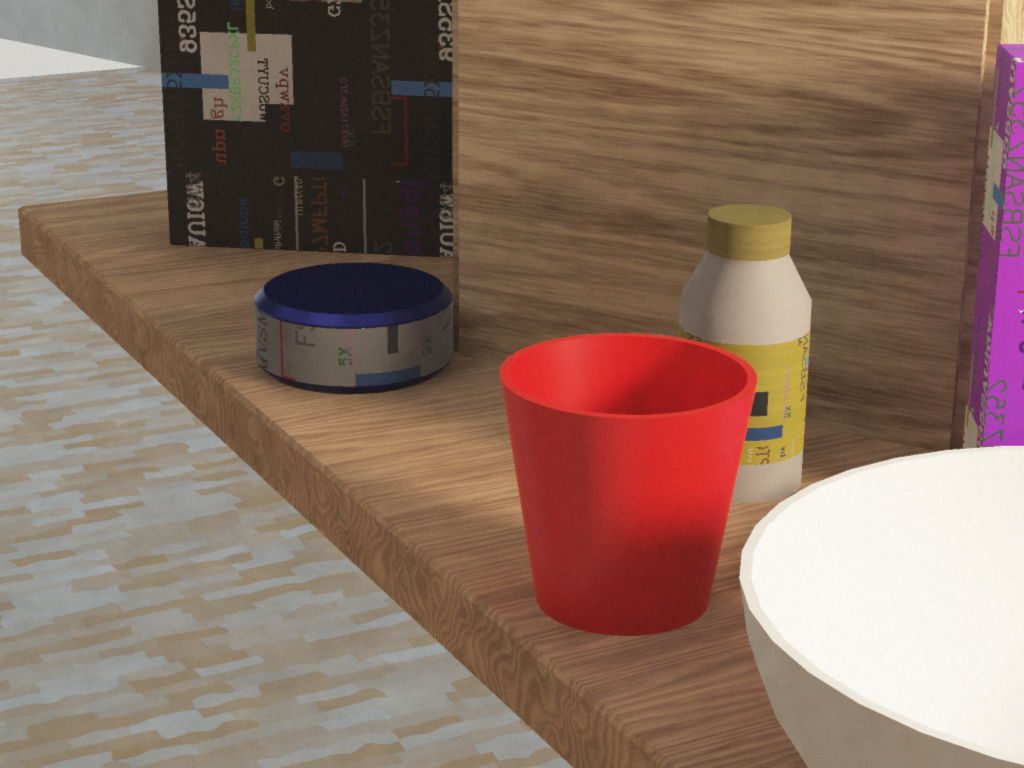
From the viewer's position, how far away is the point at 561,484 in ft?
2.054

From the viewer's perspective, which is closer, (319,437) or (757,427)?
(757,427)

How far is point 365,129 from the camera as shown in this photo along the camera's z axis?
1031 mm

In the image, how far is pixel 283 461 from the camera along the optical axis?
0.814 m

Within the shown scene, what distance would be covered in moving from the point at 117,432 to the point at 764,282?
218.4 centimetres

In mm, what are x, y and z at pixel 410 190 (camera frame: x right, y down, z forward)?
(-52, -98, 1039)

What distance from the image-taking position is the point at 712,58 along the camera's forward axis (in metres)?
0.798

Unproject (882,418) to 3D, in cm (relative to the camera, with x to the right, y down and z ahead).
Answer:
(14.6, 1.4, 80.5)

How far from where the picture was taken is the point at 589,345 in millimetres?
680

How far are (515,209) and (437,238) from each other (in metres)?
0.184

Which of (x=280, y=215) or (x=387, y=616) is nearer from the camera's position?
(x=280, y=215)

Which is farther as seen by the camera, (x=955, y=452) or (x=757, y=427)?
(x=757, y=427)

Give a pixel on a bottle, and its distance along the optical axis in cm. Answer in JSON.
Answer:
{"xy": [761, 328], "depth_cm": 72.4}

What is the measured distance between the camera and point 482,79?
0.855m

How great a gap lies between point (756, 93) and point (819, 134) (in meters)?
0.030

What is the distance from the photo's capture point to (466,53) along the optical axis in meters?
0.856

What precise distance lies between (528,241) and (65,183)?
340.8 centimetres

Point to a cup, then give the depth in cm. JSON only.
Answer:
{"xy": [625, 476], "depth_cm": 61.7}

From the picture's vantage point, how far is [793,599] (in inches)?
21.77
